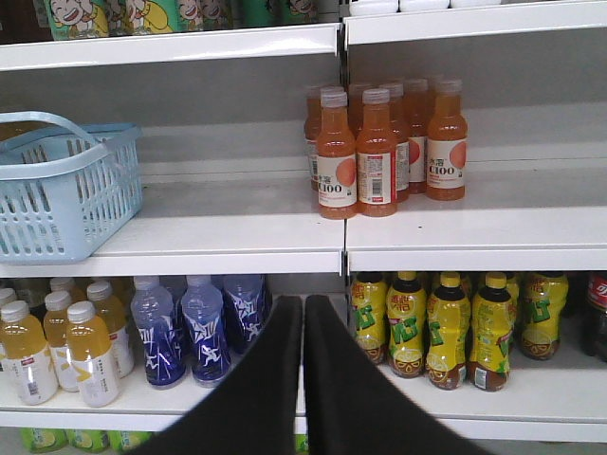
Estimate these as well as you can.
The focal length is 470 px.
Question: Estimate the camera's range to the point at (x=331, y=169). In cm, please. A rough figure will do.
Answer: 72 cm

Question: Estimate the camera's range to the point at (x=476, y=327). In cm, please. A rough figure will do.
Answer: 76 cm

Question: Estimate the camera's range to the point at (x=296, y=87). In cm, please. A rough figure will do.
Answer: 92 cm

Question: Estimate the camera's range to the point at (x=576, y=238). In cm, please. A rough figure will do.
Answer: 63 cm

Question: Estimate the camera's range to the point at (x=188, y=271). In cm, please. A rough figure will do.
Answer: 69 cm

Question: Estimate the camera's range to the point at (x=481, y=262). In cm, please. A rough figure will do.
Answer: 63 cm

